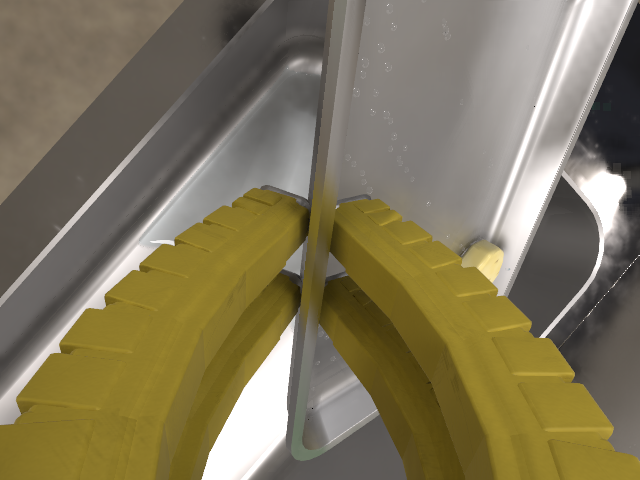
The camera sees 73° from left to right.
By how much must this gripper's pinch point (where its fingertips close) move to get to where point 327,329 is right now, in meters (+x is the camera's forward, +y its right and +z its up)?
(-0.004, 0.006, -0.025)

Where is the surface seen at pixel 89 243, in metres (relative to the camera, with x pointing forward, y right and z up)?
(0.338, -0.181, -0.003)

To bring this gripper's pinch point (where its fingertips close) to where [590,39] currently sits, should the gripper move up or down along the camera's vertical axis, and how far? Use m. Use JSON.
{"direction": "up", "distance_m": 0.091}

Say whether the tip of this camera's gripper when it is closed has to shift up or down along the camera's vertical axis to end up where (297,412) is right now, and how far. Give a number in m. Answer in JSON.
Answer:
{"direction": "down", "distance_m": 0.061}

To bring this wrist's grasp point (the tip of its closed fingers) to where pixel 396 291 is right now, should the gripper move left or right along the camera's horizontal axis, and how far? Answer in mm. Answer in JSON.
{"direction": "right", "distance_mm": 22}

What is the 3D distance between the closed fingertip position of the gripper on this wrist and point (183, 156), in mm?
300

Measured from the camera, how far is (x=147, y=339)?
0.255 feet

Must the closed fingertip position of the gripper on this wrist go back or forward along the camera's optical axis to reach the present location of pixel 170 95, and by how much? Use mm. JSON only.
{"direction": "forward", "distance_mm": 110}

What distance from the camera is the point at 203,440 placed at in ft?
0.317

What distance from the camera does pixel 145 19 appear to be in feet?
3.150

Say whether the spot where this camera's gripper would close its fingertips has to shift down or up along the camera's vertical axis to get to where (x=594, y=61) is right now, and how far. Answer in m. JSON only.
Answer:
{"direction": "up", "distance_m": 0.082}

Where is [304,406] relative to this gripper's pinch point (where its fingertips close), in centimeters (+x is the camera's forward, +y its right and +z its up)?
(1.8, -0.3, -5.9)

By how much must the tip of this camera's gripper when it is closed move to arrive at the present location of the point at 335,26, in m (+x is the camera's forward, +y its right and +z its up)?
(-0.052, 0.007, 0.052)

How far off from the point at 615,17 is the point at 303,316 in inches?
6.95

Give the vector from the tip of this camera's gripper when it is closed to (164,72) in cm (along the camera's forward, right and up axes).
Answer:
(10.8, -8.9, 10.4)

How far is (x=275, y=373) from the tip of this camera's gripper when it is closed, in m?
0.362

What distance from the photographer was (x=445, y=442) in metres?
0.100

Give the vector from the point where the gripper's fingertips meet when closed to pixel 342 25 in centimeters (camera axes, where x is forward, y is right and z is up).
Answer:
(-5.4, 0.8, 5.1)

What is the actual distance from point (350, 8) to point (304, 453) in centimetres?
17.0

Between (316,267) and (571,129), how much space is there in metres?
0.152
